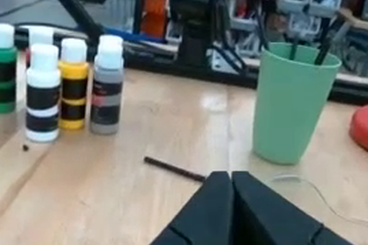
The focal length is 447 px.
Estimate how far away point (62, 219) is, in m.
0.36
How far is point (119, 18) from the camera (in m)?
2.75
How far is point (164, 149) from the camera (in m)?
0.50
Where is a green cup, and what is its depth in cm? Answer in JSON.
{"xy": [294, 104], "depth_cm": 47.1}
